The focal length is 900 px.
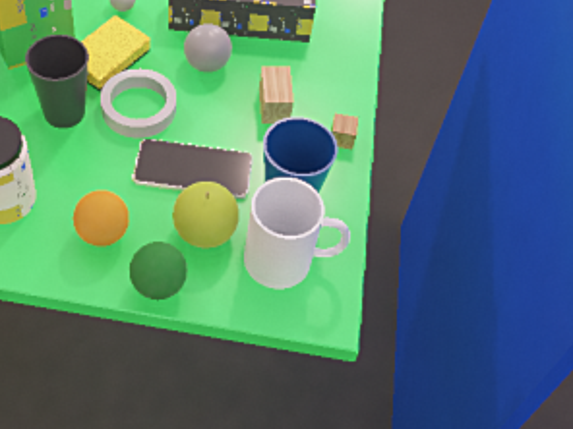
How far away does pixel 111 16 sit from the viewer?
4.204ft

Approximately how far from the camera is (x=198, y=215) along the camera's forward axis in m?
1.032

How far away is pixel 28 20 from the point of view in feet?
3.774

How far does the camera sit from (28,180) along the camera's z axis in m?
1.039

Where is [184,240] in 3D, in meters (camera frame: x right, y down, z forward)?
(-0.121, 0.031, 1.062)

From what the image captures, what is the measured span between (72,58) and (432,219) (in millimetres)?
859

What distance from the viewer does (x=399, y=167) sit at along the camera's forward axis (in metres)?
2.209

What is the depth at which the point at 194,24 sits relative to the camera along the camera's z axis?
126.7 cm

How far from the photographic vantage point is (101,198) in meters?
1.031

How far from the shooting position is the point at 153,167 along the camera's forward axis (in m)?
1.134

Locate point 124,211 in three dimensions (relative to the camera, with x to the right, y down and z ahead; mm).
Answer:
(-190, -3, 1043)

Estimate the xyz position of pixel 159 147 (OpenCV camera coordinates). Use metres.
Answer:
(-0.165, -0.087, 1.151)

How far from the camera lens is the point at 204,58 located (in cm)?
119.5
